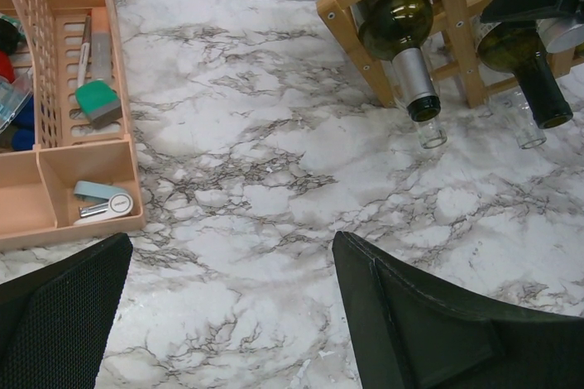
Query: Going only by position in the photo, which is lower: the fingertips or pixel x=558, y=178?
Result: the fingertips
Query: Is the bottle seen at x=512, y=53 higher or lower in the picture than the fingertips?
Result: higher
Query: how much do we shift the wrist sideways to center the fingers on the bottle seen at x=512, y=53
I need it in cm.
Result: 30.0 cm to the right
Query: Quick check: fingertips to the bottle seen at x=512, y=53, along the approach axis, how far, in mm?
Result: 286 mm
